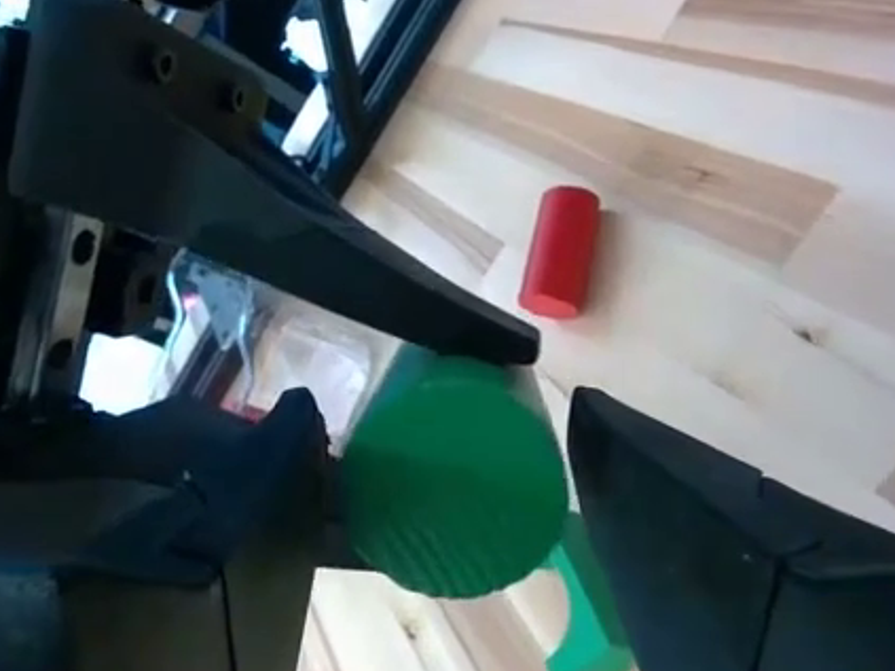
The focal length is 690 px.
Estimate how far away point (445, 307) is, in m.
0.101
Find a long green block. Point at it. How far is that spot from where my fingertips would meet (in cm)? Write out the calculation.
Where the fingertips would meet: at (446, 427), depth ≈ 11.0 cm
Long green block: at (451, 479), depth ≈ 8.9 cm
Forward = object depth - fingertip depth = 8.9 - 11.0 = -2.1 cm
Right of the fingertips ≈ -0.1 cm
Down from the fingertips ≈ 0.3 cm
Total distance = √(forward² + right² + down²) = √((-2.1)² + (-0.1)² + 0.3²) = 2.1 cm
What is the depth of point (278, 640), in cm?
7.6
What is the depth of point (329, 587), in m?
0.413
